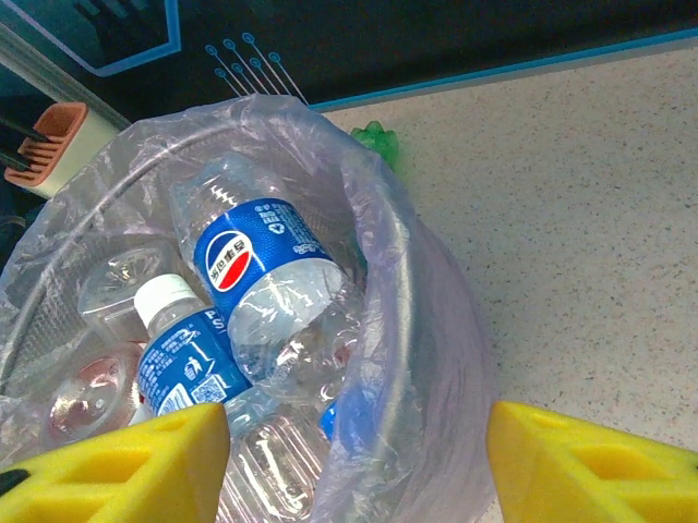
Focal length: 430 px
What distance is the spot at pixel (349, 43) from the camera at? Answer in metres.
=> 0.563 metres.
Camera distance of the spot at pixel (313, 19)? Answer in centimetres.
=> 54.2 centimetres.
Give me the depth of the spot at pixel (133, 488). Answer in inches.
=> 2.3 inches.
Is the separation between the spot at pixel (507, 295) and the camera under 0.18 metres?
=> No.
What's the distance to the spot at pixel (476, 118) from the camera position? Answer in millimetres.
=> 514 millimetres.
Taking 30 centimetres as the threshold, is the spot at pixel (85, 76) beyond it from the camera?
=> Yes.
